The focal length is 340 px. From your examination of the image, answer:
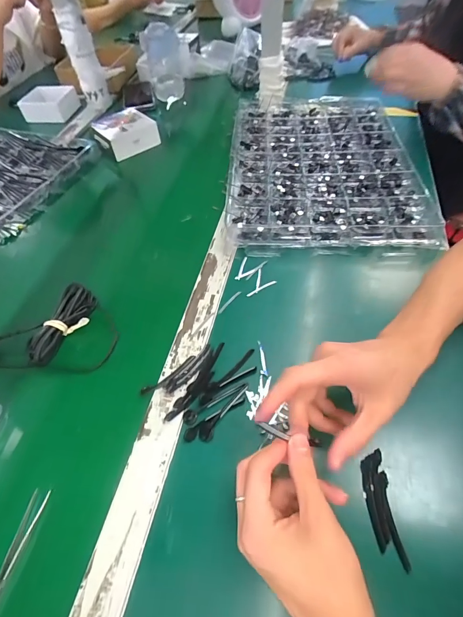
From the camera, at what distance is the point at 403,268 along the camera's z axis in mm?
485

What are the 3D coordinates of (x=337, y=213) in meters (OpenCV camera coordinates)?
(0.159, -0.143, 0.507)

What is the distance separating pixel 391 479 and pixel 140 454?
0.474 meters

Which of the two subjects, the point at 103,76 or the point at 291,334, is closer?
the point at 291,334

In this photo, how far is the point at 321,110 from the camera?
701 millimetres

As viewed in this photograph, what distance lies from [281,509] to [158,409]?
0.158 m

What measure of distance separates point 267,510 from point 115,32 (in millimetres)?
1761

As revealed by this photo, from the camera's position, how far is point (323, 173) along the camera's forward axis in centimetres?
57.2

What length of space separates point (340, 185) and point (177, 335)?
1.185 ft

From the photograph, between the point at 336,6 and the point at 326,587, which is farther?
the point at 336,6

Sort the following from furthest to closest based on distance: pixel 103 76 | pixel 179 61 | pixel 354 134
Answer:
1. pixel 179 61
2. pixel 103 76
3. pixel 354 134

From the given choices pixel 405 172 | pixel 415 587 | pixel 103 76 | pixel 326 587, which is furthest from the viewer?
pixel 103 76

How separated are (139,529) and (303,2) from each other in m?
1.892

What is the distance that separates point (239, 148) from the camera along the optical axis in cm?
64.1

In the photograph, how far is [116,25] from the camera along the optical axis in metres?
1.341

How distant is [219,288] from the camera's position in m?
0.465

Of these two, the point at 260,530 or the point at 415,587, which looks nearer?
the point at 260,530

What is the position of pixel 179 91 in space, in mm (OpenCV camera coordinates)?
(-136, -575, 898)

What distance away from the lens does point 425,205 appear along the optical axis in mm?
495

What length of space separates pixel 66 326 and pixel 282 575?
34.8cm

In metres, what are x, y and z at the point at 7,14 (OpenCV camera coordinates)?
(-0.517, -0.680, 0.782)

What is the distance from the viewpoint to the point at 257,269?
0.481m

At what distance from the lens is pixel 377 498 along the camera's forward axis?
0.304 m
